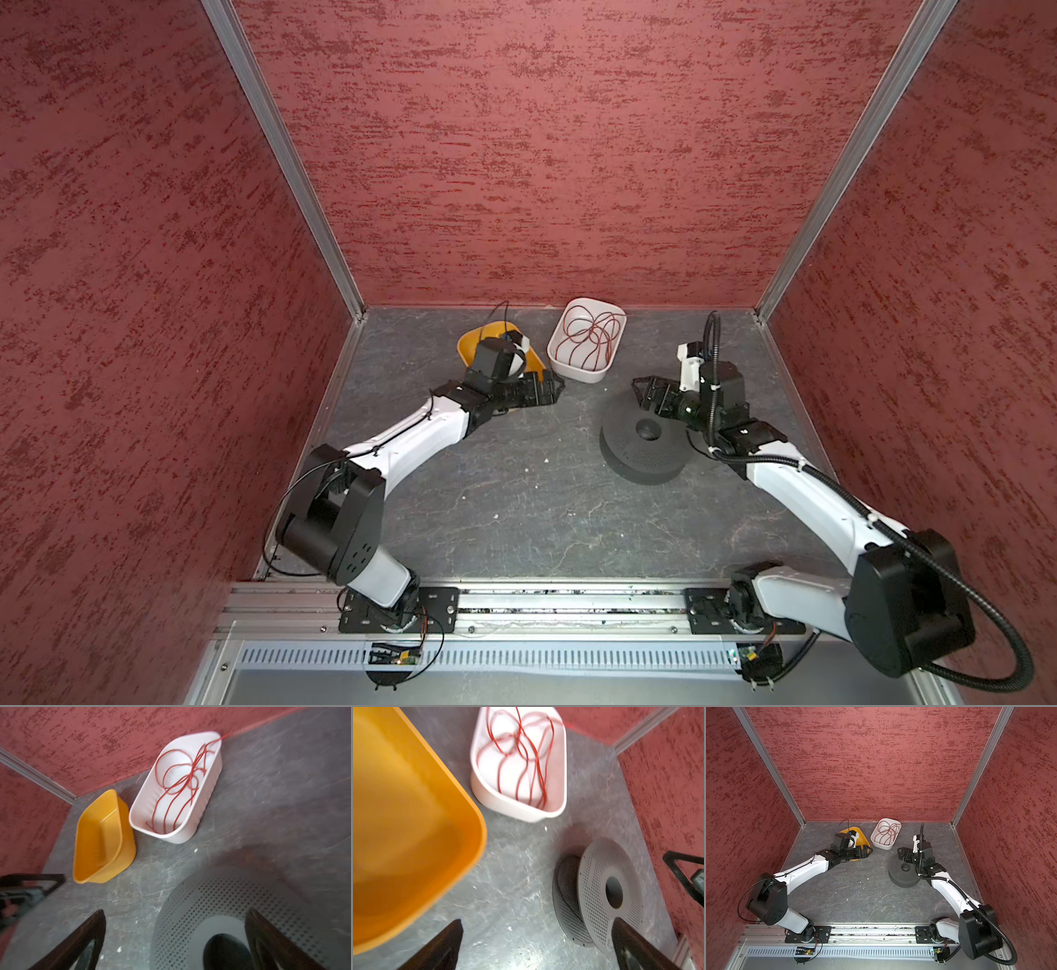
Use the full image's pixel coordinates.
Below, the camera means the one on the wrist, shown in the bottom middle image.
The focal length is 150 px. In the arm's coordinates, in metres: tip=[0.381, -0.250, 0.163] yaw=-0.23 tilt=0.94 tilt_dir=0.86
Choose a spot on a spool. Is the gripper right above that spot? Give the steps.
Spool: pixel (598, 884)
Spot straight below the gripper: (478, 911)
Offset right in the image ≈ 0.183 m
Offset up in the image ≈ 0.035 m
Image right, in the arm's axes = (cos(yaw), sin(yaw)) = (cos(-0.23), sin(-0.23)) = (0.974, -0.228)
Image up, in the arm's axes = (-sin(yaw), cos(yaw)) = (0.228, 0.974)
Move = offset right × image right + offset up × image up = 0.183 × (0.974, -0.228) + 0.035 × (0.228, 0.974) = (0.186, -0.008) m
Goal = tip + move = (0.381, -0.250) + (0.186, -0.008) = (0.567, -0.258) m
Length of the move = √(0.186² + (-0.008)²) = 0.186 m
Lined up (within 0.02 m)? 0.186 ≥ 0.02, so no
